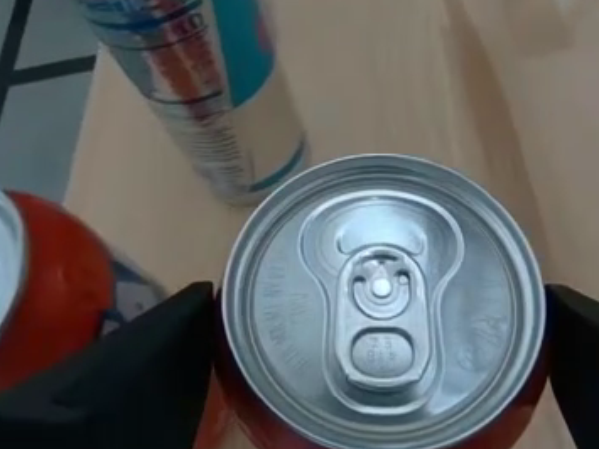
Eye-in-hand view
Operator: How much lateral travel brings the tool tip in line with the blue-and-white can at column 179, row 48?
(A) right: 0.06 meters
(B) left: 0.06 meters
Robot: (B) left: 0.06 meters
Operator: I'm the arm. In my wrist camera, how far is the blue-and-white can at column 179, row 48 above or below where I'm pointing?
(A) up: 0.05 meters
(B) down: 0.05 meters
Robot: (A) up: 0.05 meters
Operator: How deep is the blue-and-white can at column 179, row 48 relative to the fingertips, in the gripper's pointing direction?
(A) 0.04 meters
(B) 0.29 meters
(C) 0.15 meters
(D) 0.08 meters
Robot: (D) 0.08 meters
